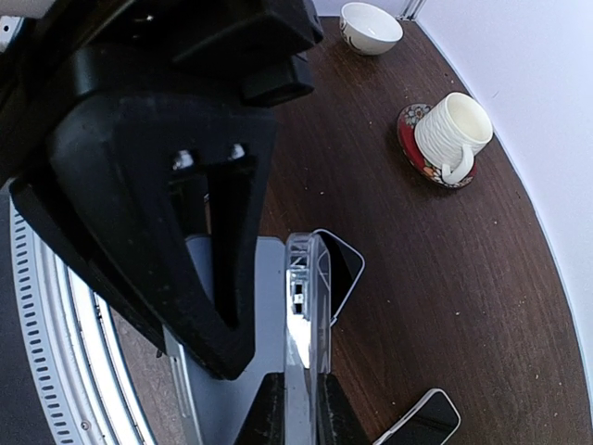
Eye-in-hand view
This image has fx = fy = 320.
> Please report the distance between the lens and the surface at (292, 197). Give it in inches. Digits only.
15.4
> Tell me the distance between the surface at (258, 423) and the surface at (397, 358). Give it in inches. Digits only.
13.1
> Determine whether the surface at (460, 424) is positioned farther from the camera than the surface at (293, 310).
yes
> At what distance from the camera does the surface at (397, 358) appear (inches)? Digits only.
13.7
